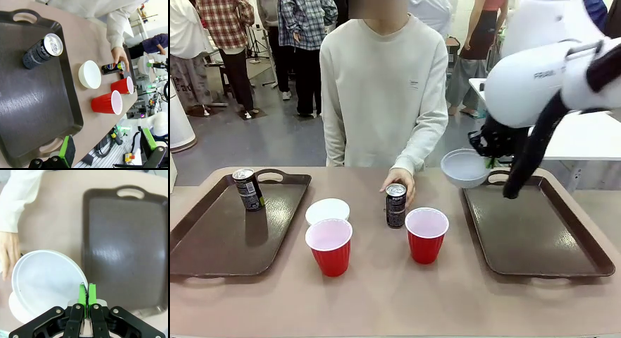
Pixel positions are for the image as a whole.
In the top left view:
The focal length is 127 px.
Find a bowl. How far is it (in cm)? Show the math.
Location: (90, 74)
Edge pixels: (89, 60), (89, 88)
Size in pixels = 88 - 60 = 28 px
Real size ≈ 10.9 cm
Depth = focal length × real size / size in pixels = 127 × 10.9 / 28 = 49.4 cm
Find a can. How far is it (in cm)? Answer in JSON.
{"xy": [42, 50], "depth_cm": 23.0}
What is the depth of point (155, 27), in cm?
338.4
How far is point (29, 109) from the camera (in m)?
0.285
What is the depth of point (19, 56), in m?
0.277
